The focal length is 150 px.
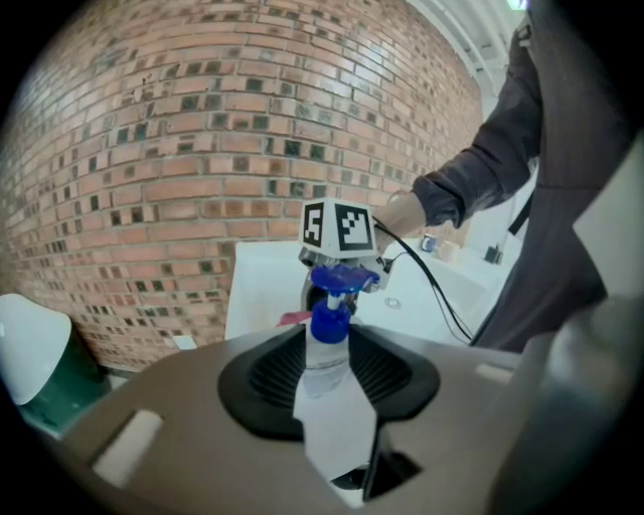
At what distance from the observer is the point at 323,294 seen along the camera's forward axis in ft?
0.720

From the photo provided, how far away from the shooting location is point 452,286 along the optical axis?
48.6 centimetres

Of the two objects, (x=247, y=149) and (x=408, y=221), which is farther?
(x=247, y=149)

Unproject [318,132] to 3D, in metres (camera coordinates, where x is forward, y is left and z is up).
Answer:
(0.395, 0.019, 0.380)

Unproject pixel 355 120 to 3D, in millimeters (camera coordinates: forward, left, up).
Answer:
(417, -107, 465)

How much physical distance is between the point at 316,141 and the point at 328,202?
0.398m

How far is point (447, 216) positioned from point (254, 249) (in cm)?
48.1

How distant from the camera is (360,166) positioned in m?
0.497

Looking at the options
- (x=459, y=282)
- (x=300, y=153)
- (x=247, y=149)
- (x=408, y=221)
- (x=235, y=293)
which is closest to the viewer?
(x=408, y=221)

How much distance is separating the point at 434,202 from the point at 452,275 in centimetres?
52.5

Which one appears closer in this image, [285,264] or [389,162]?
[285,264]

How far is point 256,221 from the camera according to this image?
435mm

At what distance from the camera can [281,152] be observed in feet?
1.256

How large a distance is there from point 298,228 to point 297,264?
125mm

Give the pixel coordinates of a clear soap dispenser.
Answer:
(324, 357)

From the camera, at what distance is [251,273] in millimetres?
369

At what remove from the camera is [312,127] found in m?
0.382

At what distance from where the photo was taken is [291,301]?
12.55 inches
